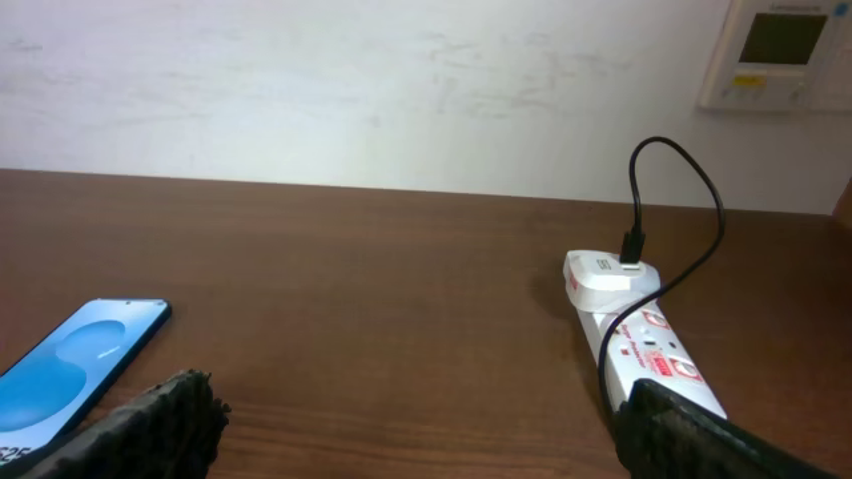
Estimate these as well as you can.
**Question:** To make space for a caption beside the phone @ 55,385, away from the white adapter @ 607,285, should the image be padded on the right or left edge?
**Answer:** left

**Question:** Suppose I flip the picture like a mirror. Where does the phone @ 55,385 land relative to the white adapter @ 607,285: left or right?
**Answer:** right

